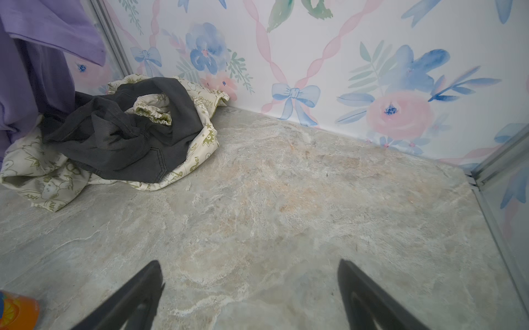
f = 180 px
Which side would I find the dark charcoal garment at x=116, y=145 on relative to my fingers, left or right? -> left
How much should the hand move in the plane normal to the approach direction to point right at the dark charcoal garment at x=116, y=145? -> left by 26.0 centimeters; down by 4.4 centimeters
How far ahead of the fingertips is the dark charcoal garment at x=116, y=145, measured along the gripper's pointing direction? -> about 28.3 centimeters
